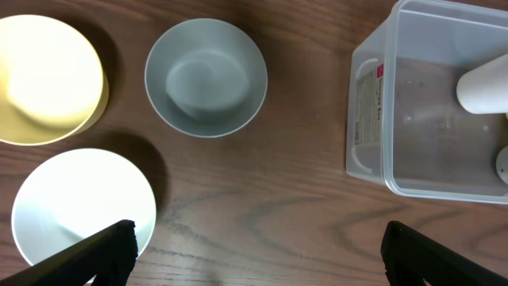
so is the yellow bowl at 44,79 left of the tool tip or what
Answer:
Yes
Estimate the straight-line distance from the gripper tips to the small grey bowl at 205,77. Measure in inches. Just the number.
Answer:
9
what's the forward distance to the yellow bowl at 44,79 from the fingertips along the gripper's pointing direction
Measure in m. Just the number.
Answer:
0.20
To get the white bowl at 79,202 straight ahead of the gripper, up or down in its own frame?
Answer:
down
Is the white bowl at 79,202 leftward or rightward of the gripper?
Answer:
left
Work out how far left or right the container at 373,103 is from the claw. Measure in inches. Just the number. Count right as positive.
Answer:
+5
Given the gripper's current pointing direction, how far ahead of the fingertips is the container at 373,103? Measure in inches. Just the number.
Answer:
7
